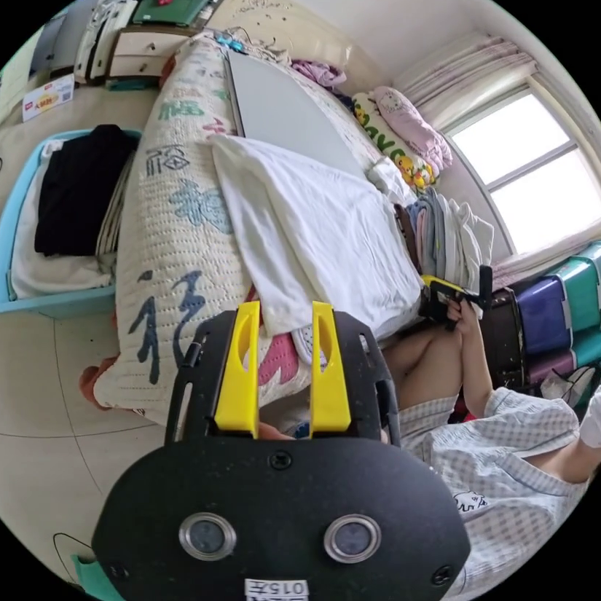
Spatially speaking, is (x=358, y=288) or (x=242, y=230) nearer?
(x=242, y=230)

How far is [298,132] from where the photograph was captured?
43.4cm

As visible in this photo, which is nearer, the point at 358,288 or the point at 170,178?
the point at 170,178

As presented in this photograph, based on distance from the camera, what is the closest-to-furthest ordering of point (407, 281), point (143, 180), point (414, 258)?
point (143, 180) → point (407, 281) → point (414, 258)

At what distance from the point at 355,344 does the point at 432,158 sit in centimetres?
176.7

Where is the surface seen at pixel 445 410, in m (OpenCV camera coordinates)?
(0.428, 0.317, 0.460)

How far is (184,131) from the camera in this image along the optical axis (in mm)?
234

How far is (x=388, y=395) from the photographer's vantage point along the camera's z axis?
0.07m

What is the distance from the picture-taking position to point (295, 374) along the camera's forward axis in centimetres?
23.4

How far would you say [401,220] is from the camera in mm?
679

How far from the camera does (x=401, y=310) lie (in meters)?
0.45

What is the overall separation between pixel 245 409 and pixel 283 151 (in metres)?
0.43

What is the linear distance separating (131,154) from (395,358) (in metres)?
1.00

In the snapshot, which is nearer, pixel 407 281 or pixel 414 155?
pixel 407 281

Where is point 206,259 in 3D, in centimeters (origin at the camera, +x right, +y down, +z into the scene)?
(-9.7, -4.2, 19.4)

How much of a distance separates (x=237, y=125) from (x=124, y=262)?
1.161ft

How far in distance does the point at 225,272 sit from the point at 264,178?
0.525 ft

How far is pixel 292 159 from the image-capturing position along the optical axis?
1.110 feet

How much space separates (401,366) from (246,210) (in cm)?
62.6

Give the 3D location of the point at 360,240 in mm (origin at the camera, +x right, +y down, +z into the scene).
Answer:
(121, -117, 385)

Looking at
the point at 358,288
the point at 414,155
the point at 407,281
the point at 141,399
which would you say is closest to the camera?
the point at 141,399

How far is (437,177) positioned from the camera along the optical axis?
1365 millimetres

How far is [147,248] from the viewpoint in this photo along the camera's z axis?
0.559 feet
